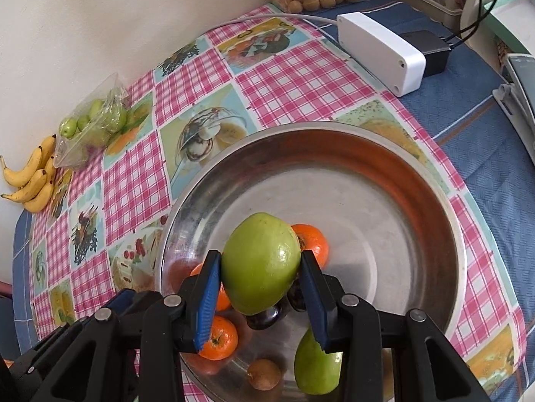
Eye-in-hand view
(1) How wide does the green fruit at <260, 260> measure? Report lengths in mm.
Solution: 37 mm.
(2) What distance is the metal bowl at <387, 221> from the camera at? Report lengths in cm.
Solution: 15.5 cm.
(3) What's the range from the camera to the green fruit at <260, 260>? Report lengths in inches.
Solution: 4.0 in.
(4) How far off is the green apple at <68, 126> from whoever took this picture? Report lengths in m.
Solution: 0.331 m.
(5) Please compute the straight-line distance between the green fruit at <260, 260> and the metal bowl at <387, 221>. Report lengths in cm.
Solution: 11.1 cm.
